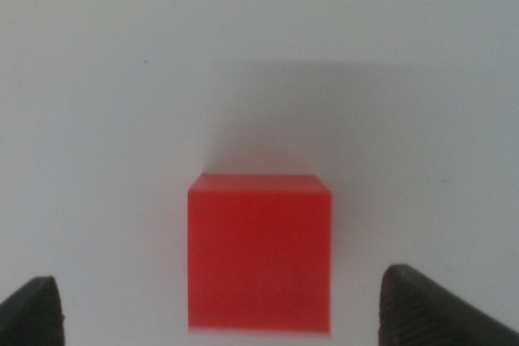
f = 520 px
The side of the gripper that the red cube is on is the right.
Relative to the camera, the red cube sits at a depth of 17.1 centimetres.
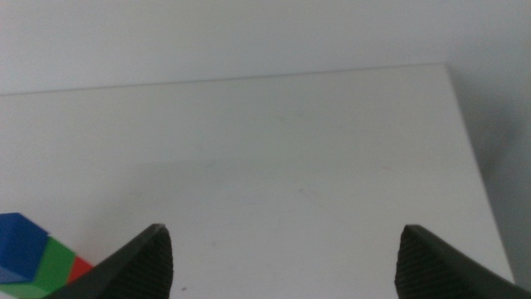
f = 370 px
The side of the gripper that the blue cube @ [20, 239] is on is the left.
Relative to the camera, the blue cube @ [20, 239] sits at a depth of 35.3 centimetres.
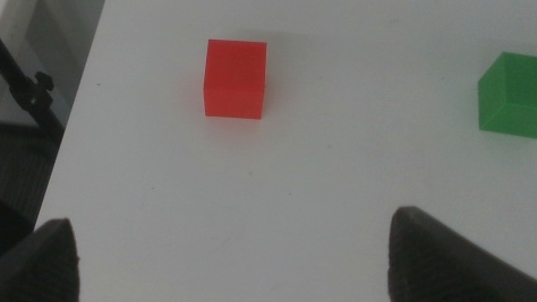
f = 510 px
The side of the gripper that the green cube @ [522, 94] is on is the right.
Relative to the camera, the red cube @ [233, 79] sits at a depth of 41.4 centimetres.
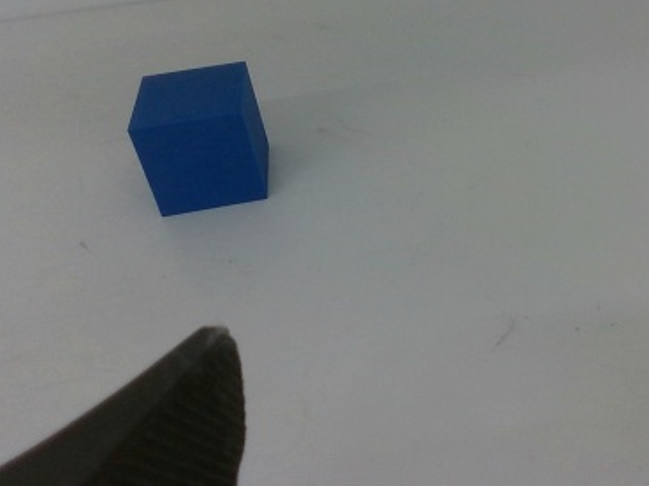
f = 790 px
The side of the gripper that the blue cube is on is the left.
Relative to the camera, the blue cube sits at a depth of 36.2 centimetres.
